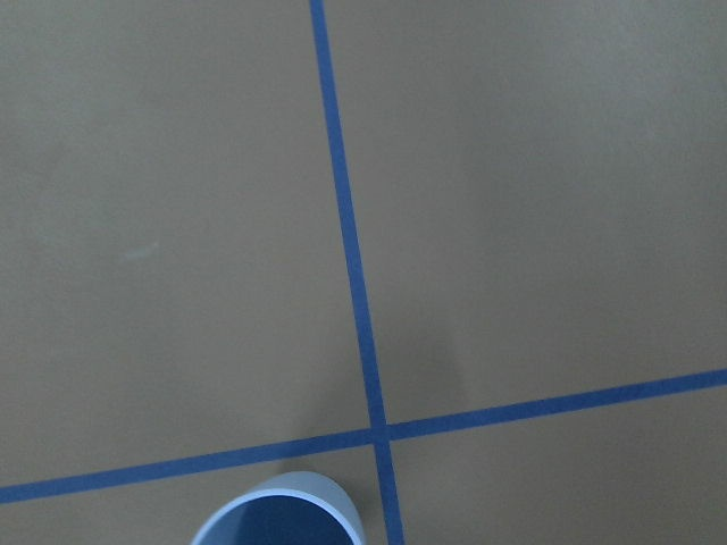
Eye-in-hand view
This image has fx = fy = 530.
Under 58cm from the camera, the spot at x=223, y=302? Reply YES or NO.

YES.

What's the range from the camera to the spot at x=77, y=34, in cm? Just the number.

39.1

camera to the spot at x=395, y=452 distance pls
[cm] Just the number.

33.4

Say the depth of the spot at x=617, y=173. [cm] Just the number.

36.3

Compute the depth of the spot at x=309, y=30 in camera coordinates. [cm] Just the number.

38.8

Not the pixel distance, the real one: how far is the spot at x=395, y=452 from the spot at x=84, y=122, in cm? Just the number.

31.6

